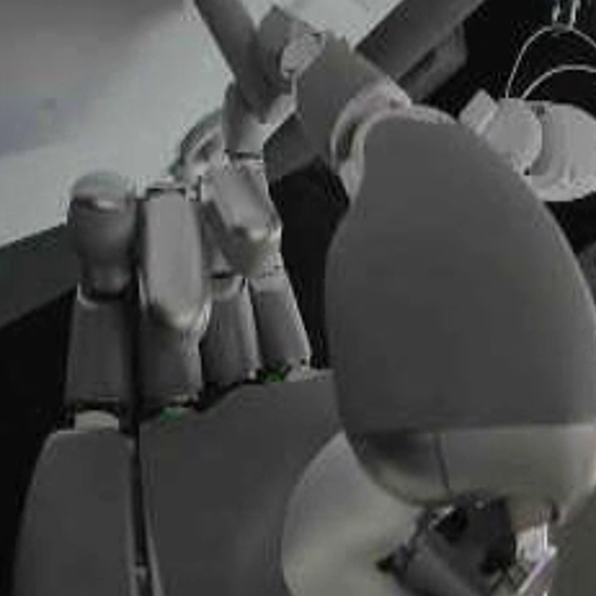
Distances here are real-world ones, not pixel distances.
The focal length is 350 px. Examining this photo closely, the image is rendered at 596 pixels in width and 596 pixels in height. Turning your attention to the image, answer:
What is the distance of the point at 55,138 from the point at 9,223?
0.072m

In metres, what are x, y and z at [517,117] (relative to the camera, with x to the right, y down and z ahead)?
(0.288, -0.172, 0.366)

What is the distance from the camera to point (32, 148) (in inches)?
5.15

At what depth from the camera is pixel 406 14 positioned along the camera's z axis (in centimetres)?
33.7

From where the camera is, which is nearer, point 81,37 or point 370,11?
point 81,37

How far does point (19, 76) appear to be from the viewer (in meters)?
0.093

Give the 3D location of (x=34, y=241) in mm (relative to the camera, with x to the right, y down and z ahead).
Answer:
(-215, -23, 237)

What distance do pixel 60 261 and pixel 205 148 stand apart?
7.41 inches

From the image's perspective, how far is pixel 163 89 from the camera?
6.79 inches

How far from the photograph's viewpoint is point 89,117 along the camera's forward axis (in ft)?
0.477

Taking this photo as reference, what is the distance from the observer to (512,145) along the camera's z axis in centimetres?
37.2

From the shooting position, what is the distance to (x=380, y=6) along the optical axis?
26.5 centimetres

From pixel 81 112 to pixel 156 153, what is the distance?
0.102m

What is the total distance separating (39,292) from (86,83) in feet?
0.942

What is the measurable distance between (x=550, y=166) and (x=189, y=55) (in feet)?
1.533

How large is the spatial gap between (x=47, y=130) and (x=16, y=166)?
0.026 m

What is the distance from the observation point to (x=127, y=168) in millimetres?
223

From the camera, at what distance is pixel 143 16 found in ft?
0.370

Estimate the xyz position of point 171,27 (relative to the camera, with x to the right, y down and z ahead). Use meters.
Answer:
(-0.060, -0.095, 0.131)
